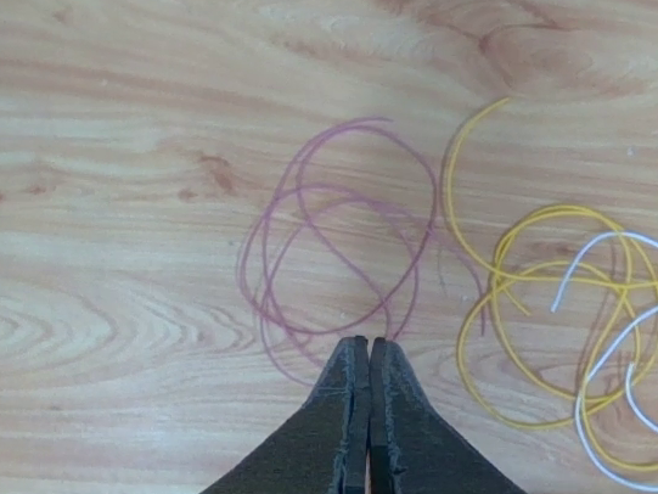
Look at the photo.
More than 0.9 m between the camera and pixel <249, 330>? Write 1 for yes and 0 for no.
0
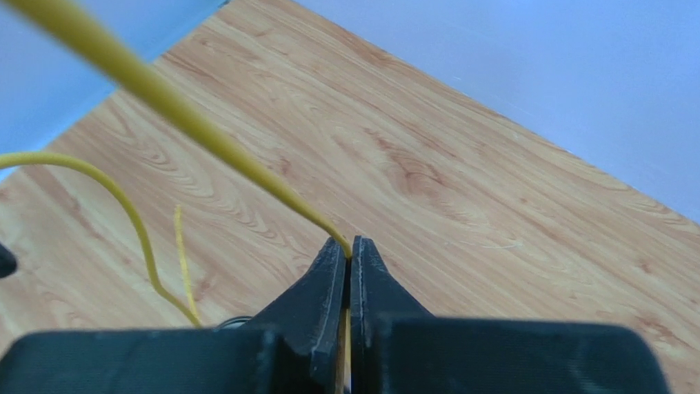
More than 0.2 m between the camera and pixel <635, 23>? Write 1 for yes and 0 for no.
1
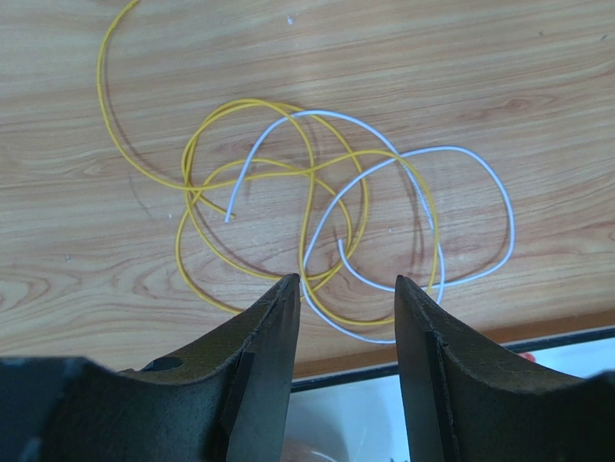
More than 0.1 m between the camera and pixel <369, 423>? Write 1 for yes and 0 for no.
1
